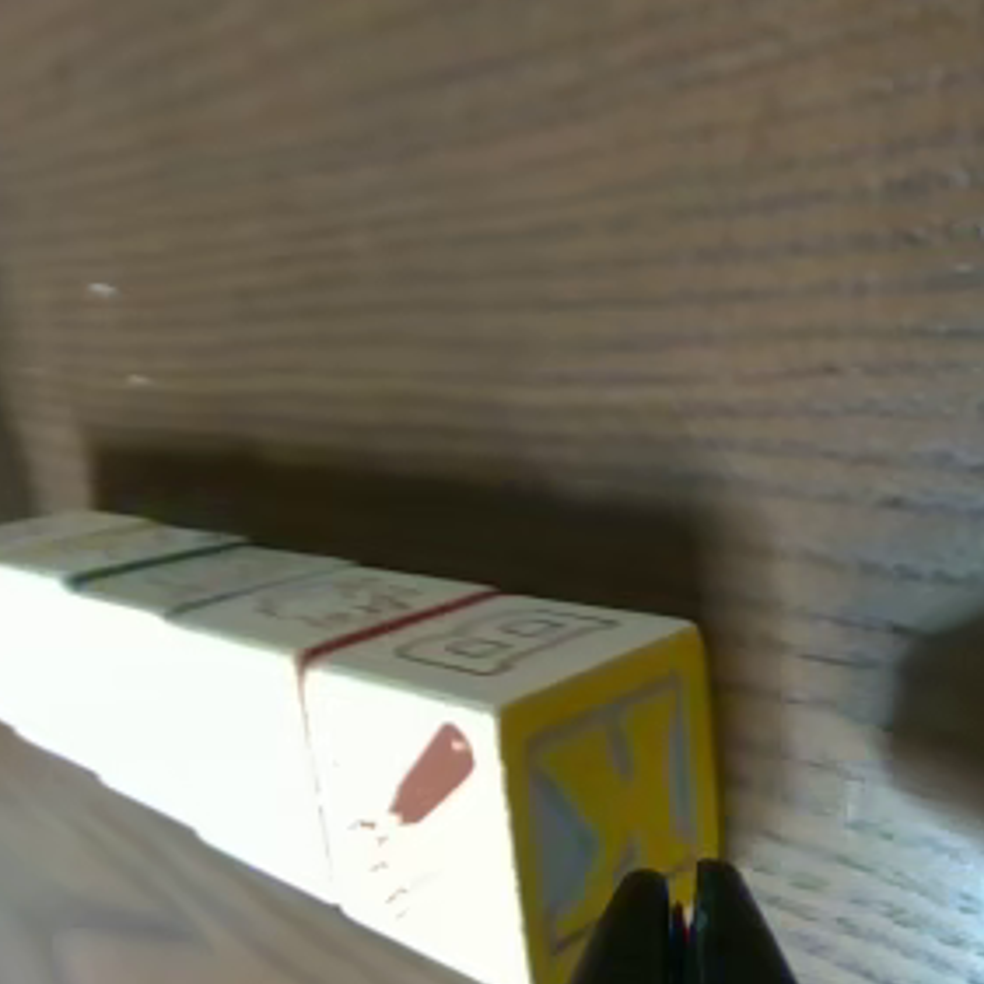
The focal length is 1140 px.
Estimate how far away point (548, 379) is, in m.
0.13
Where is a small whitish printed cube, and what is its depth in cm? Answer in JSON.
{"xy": [509, 723], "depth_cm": 9.9}
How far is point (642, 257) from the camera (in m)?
0.11
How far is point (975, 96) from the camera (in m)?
0.09
